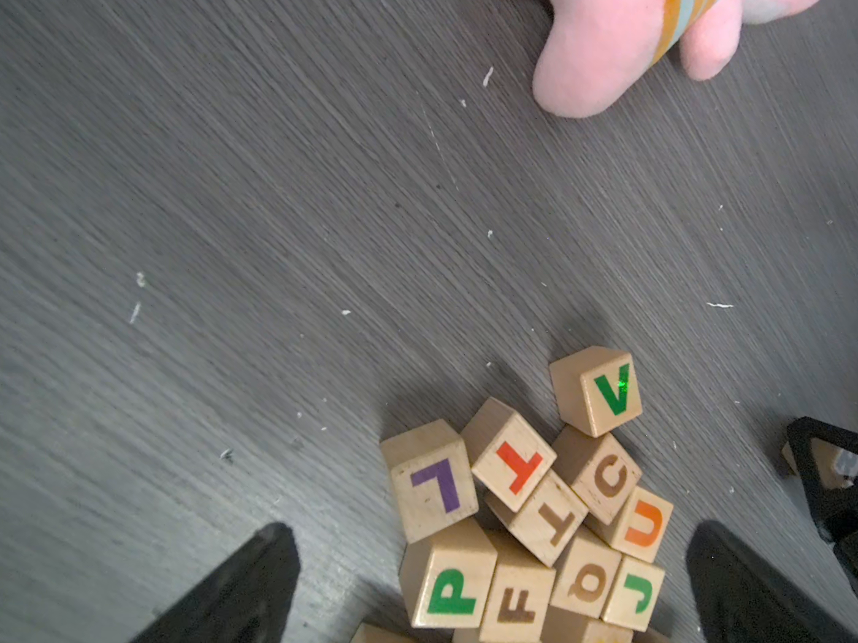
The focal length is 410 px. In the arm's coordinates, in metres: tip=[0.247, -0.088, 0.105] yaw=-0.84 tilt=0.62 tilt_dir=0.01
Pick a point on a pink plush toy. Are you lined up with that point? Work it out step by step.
Pink plush toy: at (627, 7)
Spot straight below the gripper: (409, 460)
Error right in the image ≈ 0.074 m
Error up in the image ≈ 0.155 m
Image right, in the arm's axes = (cos(yaw), sin(yaw)) = (cos(-0.84), sin(-0.84)) = (0.667, -0.745)
Image up, in the arm's axes = (-sin(yaw), cos(yaw)) = (0.745, 0.667)
Move = error right · image right + error up · image up = 0.074 · (0.667, -0.745) + 0.155 · (0.745, 0.667) = (0.165, 0.048) m
New position = tip + move = (0.247, -0.088) + (0.165, 0.048) = (0.412, -0.040) m
Length of the move = √(0.165² + 0.048²) = 0.172 m
Lined up (within 0.02 m)? 0.172 ≥ 0.02, so no
